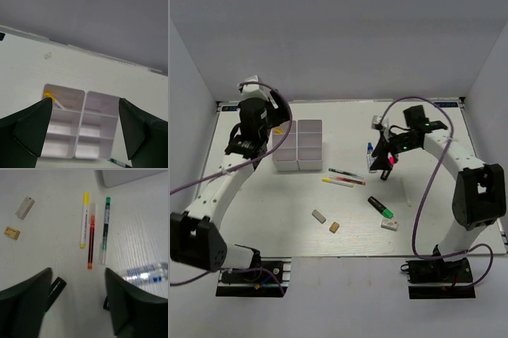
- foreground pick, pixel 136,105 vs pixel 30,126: pixel 30,126
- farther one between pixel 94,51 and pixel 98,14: pixel 94,51
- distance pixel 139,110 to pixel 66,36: 0.485 metres
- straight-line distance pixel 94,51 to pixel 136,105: 0.277 metres
